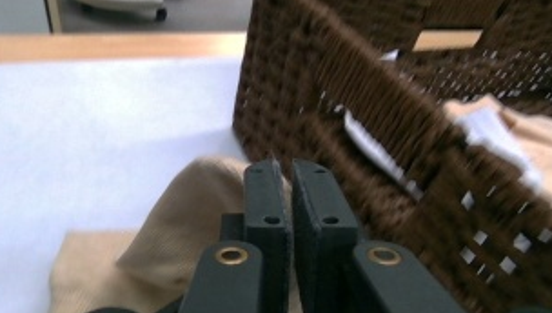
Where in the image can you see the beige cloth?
[177, 226]

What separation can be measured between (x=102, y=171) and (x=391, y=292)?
22.8 centimetres

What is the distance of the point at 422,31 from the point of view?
0.33 metres

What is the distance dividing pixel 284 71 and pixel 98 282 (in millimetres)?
147

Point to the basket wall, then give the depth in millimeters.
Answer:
(331, 70), 186 millimeters

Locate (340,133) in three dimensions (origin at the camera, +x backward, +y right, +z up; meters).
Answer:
(-0.203, 0.032, 0.011)

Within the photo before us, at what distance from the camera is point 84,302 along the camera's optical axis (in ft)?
0.56

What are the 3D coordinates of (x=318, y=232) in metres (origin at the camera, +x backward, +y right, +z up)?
(-0.078, 0.008, -0.015)

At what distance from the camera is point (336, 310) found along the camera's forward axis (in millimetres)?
81

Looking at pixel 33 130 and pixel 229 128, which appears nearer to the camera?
pixel 33 130

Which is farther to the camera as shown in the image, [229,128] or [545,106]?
[545,106]

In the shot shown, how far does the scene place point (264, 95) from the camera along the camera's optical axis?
0.827 ft

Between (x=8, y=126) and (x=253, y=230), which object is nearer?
(x=253, y=230)

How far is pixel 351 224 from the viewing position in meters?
0.08

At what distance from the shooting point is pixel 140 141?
279mm

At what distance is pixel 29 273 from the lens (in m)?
0.19

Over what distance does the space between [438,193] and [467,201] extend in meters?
0.01

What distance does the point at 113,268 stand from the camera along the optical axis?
184 mm

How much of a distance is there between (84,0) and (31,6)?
0.58m
